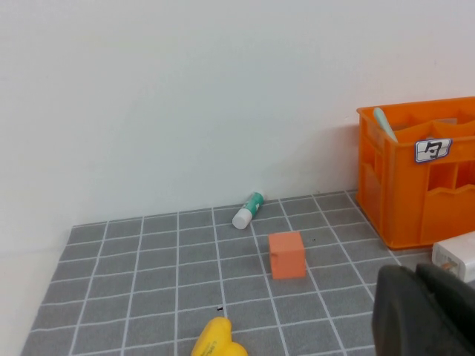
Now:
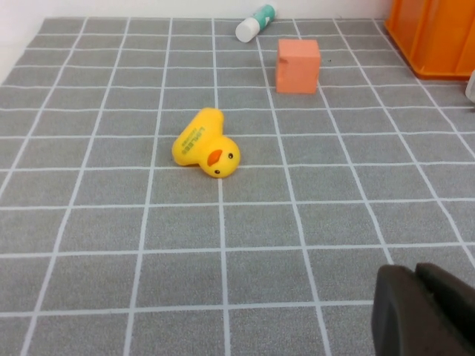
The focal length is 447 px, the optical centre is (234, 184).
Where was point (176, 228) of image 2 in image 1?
out of view
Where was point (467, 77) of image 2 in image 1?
[431, 246]
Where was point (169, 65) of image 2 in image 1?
[180, 262]
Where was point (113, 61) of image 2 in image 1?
[133, 265]
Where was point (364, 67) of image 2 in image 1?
[343, 243]
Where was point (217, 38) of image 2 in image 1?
[217, 227]
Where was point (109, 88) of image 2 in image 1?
[132, 294]
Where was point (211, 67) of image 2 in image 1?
[216, 260]
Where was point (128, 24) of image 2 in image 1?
[142, 224]
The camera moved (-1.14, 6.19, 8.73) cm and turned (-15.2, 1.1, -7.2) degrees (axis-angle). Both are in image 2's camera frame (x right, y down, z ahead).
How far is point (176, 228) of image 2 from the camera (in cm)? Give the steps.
Match in image 1: out of view, so can't triangulate
Estimated depth: about 28.2 cm
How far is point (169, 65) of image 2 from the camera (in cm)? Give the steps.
Match in image 1: (180, 262)
Lens distortion: small
Corrected for the turn = (180, 262) rotated by (15.2, -1.1, 7.2) degrees = (170, 135)
Parallax in y = 135 - 65 = 70 px
Pixels from centre = 135 - 184 = -49 px
Depth = (focal length * move down - pixels from centre * move ahead) / parallax = (447 * 6.19 - (-49) * 8.73) / 70 = (2766.93 - (-427.77)) / 70 = 3194.7 / 70 = 45.6 cm
